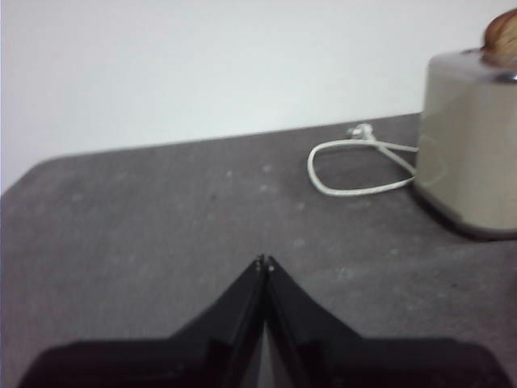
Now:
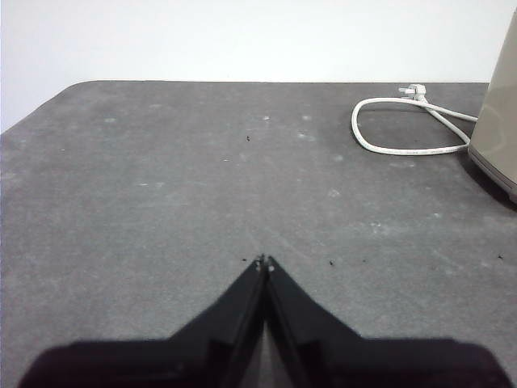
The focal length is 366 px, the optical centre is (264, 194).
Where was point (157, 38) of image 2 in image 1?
[116, 110]
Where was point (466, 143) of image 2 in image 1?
[413, 176]
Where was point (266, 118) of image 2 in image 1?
[229, 174]
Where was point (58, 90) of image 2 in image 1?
[22, 170]
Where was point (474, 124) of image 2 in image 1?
[416, 154]
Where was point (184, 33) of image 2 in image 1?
[142, 103]
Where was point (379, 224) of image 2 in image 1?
[343, 268]
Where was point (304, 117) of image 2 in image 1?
[264, 169]
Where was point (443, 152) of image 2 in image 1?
[394, 187]
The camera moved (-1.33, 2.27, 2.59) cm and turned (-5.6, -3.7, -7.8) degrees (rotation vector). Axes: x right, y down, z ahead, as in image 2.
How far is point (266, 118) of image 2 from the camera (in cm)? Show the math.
Same point in image 1: (229, 174)
Lens distortion: small
Without the rotation = (229, 174) rotated by (5.6, 3.7, 7.8) degrees = (258, 135)
Parallax in y = 135 − 118 = 17 px
Pixels from centre = 135 − 194 = -59 px
Depth = (focal length × move down − pixels from centre × move ahead) ÷ parallax = (366 × 2.27 − (-59) × 2.59) ÷ 17 = (830.82 − (-152.81)) ÷ 17 = 983.63 ÷ 17 = 57.9 cm
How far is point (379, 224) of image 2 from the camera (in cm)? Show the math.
Same point in image 1: (343, 268)
Lens distortion: small
Without the rotation = (343, 268) rotated by (5.6, 3.7, 7.8) degrees = (358, 244)
Parallax in x = 358 − 379 = -21 px
Pixels from centre = 358 − 264 = 94 px
Depth = (focal length × move right − pixels from centre × move ahead) ÷ parallax = (366 × (-1.33) − 94 × 2.59) ÷ (-21) = (-486.78 − 243.46) ÷ (-21) = -730.24 ÷ (-21) = 34.8 cm
